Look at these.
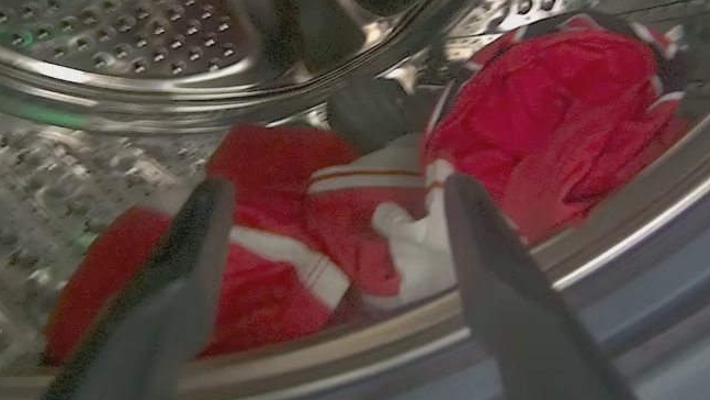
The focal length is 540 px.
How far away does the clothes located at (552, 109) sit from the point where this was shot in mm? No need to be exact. That's 242 millimetres.
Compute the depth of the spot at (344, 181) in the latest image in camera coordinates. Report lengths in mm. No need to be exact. It's roughly 294 millimetres from the lens.
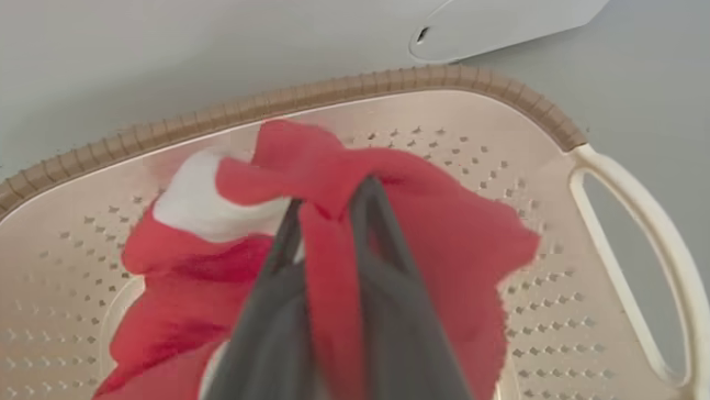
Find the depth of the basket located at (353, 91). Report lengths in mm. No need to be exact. Roughly 251 millimetres.
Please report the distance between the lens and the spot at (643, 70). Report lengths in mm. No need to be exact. 437 millimetres or so.
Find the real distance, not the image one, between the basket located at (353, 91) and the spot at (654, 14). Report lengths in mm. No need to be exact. 347 millimetres or so.
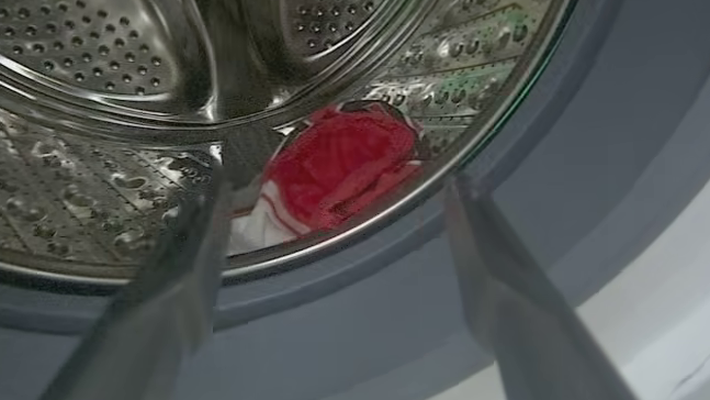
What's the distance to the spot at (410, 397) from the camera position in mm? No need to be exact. Roughly 224 millimetres.
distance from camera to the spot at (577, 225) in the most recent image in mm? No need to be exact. Roughly 190 millimetres from the viewpoint.
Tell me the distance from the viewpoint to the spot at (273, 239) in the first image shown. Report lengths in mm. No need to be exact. It's roughly 243 millimetres from the lens.
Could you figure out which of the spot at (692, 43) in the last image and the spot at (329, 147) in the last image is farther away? The spot at (329, 147) in the last image is farther.
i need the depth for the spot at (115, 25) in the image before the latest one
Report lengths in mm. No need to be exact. It's roughly 228 millimetres from the lens.
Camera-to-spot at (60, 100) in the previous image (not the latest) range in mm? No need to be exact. It's about 271 millimetres away.
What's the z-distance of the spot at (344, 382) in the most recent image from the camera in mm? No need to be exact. It's about 206 millimetres away.
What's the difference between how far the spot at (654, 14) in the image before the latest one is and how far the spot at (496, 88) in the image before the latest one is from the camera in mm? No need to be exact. By about 199 millimetres.
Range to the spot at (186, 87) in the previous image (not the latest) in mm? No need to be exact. Around 294 millimetres.
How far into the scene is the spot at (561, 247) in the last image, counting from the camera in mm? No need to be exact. 193 millimetres.
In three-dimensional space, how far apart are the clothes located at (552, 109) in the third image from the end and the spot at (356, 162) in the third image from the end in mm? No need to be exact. I'd say 115 millimetres.
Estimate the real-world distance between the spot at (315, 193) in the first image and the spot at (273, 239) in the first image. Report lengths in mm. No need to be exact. My estimate is 47 millimetres.
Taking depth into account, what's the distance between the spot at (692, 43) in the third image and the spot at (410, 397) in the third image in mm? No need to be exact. They're about 162 millimetres apart.
